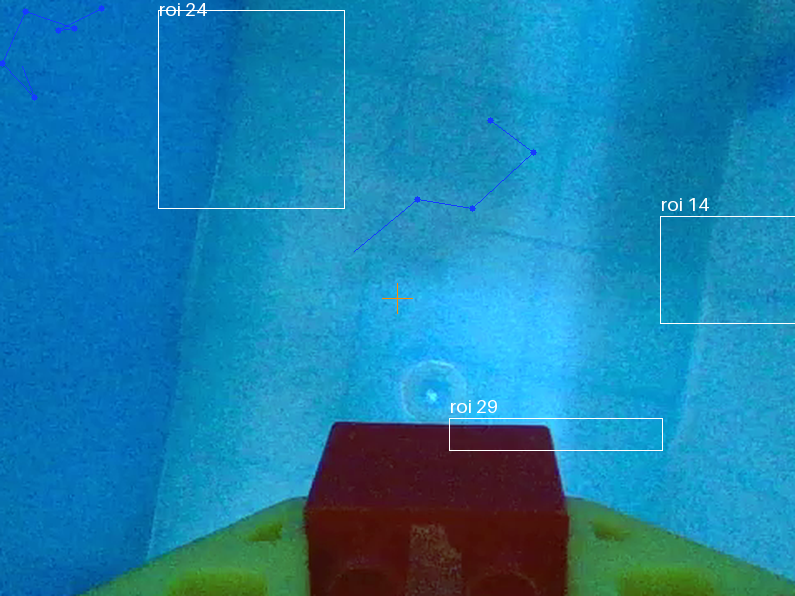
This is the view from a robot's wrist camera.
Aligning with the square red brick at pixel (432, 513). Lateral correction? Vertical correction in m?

0.001m left, 0.017m up

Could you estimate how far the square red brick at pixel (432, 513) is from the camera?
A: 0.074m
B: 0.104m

A

